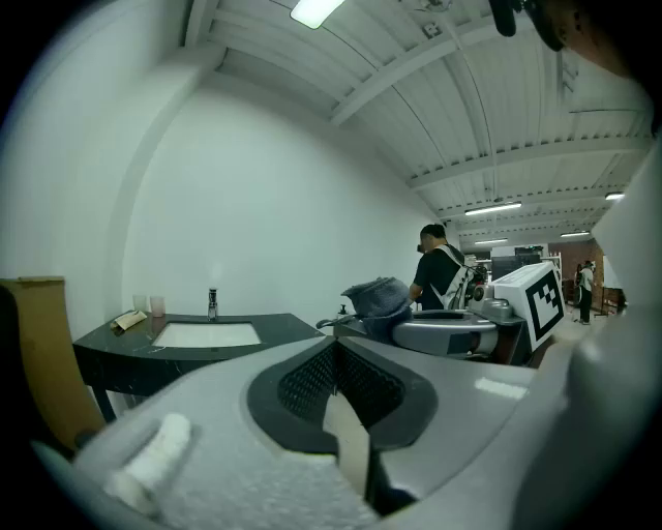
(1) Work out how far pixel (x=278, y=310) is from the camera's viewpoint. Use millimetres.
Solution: Its depth is about 988 mm.
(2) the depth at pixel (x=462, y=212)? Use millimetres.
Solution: The camera is 2961 mm from pixel (x=462, y=212).
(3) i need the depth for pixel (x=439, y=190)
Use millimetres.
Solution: Its depth is about 2562 mm.
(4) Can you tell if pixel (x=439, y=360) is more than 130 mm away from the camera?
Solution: no
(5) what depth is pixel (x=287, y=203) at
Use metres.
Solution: Its depth is about 1.053 m.
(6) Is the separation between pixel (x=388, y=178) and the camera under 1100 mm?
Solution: no
